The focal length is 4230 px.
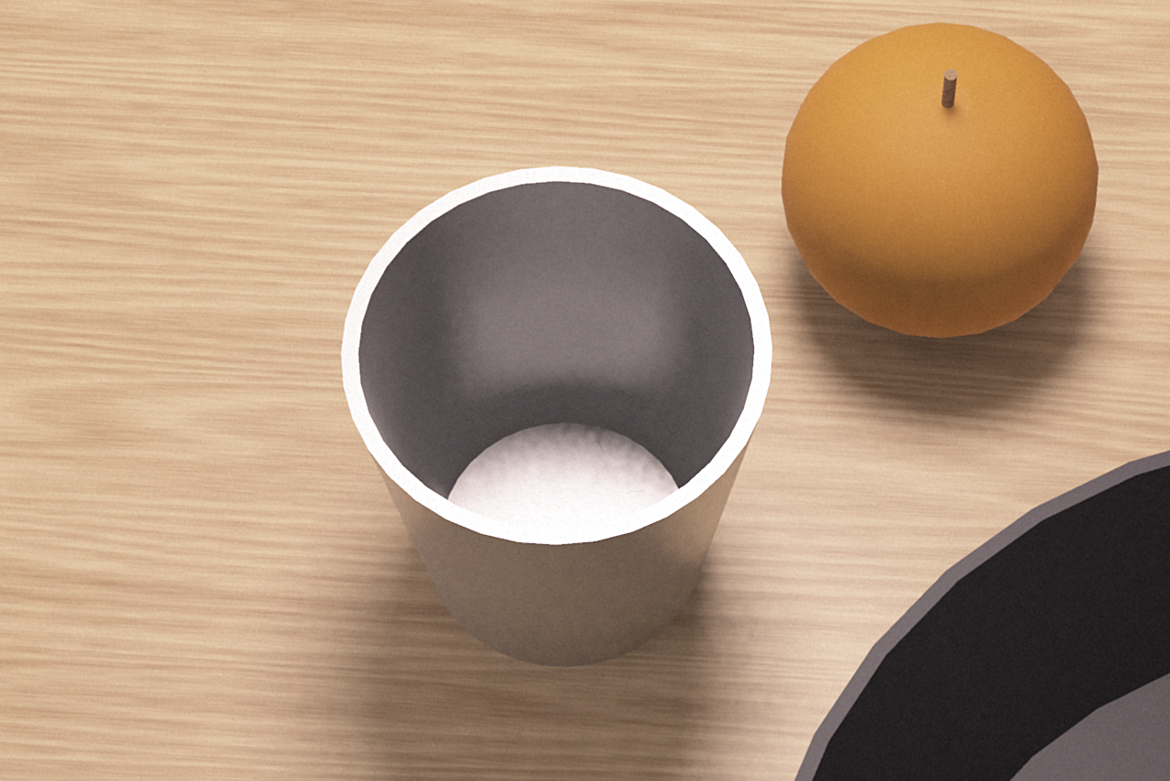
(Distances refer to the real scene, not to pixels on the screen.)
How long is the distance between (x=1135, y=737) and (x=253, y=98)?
231 mm

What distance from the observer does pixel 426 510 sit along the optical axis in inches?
29.93

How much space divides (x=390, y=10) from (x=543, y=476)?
0.390 feet

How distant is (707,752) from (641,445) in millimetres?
66

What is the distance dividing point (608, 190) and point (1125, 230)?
0.136 m

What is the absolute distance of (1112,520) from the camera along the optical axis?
79.8cm

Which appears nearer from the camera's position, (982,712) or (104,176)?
(982,712)

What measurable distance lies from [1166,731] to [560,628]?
0.119 meters

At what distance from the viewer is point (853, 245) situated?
0.824 meters

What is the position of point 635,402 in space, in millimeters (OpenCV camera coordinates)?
(10, 2, 836)

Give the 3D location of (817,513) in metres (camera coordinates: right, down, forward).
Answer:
(0.046, 0.024, 0.843)

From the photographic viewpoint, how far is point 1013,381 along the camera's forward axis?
856 millimetres

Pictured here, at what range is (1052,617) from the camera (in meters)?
0.802

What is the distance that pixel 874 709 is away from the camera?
778 millimetres

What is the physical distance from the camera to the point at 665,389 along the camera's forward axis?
82.6cm

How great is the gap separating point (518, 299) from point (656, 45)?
4.00 inches

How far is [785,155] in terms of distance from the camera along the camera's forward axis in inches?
33.15

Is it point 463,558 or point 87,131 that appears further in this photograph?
point 87,131

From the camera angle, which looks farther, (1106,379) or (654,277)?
(1106,379)

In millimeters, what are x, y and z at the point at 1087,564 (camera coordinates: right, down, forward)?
(95, 33, 800)

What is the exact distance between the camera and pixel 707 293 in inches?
31.19
